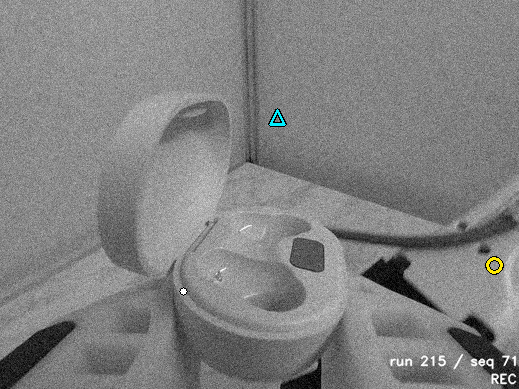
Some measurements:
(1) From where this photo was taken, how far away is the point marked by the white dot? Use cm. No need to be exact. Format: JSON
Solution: {"answer_cm": 7}
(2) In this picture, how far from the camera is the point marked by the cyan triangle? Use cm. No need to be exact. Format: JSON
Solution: {"answer_cm": 93}
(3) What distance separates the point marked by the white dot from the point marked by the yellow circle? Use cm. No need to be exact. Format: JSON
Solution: {"answer_cm": 16}
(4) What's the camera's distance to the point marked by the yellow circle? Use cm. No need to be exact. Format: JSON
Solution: {"answer_cm": 15}
